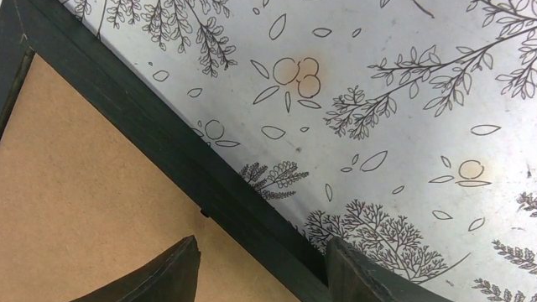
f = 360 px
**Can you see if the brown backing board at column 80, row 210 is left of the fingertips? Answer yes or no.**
yes

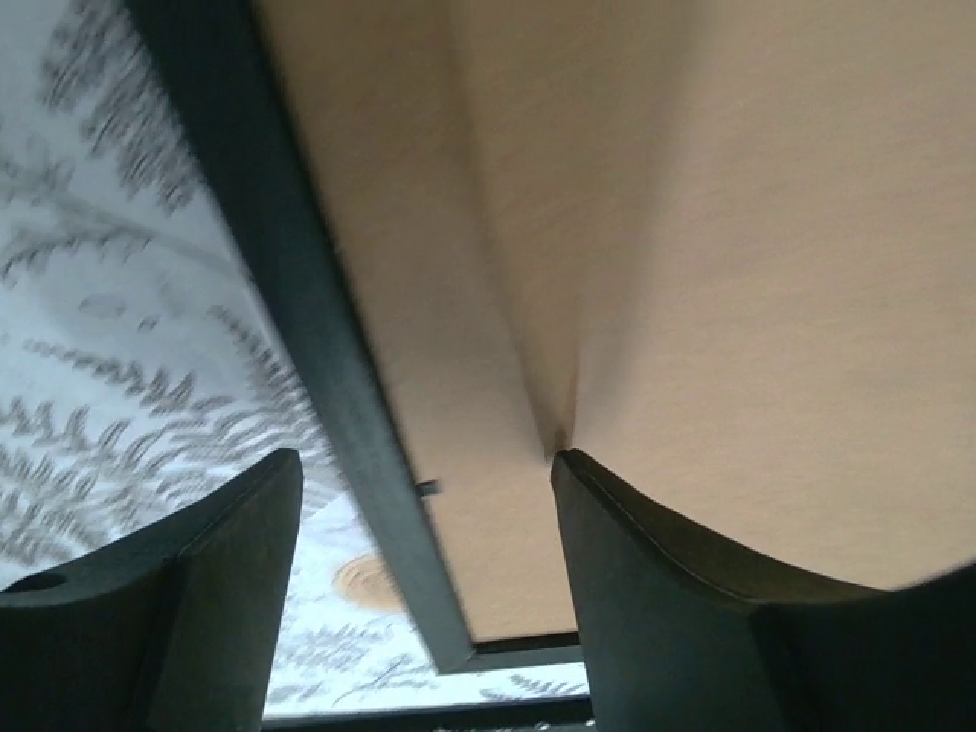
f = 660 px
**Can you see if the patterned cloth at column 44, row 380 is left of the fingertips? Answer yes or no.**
yes

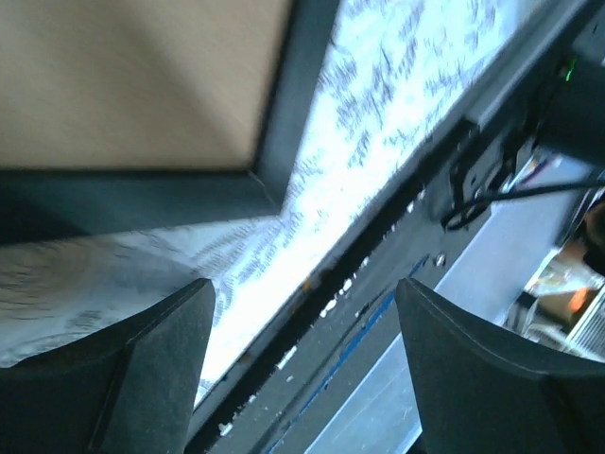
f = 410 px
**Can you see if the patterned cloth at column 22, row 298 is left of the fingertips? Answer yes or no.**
yes

